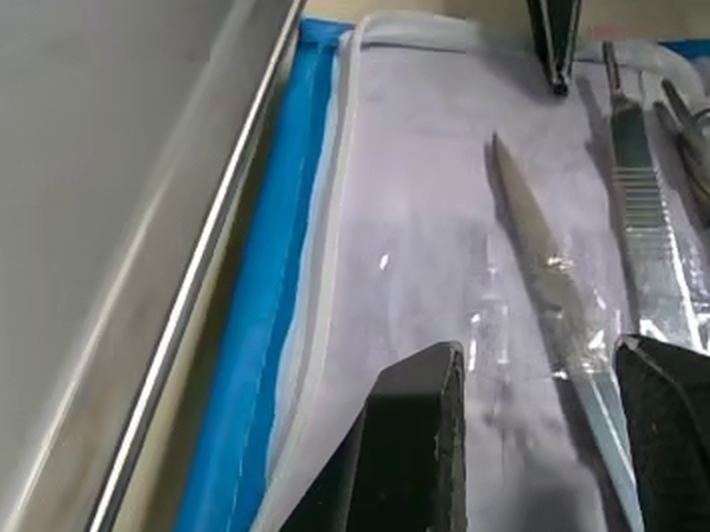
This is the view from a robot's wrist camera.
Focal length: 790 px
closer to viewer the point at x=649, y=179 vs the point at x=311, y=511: The point at x=311, y=511
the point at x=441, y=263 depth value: 0.141m
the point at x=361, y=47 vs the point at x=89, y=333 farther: The point at x=361, y=47
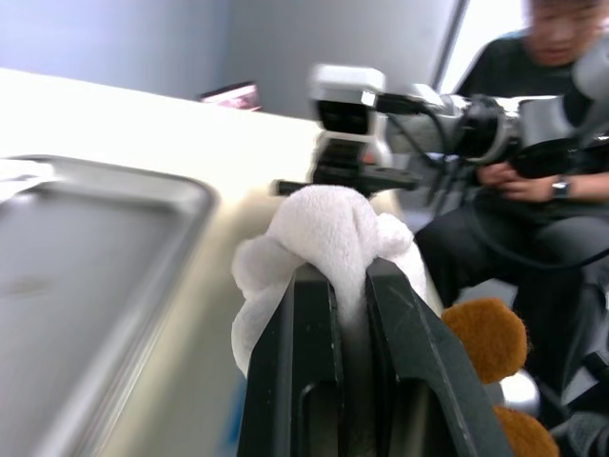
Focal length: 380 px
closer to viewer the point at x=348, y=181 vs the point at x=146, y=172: The point at x=348, y=181
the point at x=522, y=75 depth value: 0.971m
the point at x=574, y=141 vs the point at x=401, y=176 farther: The point at x=574, y=141
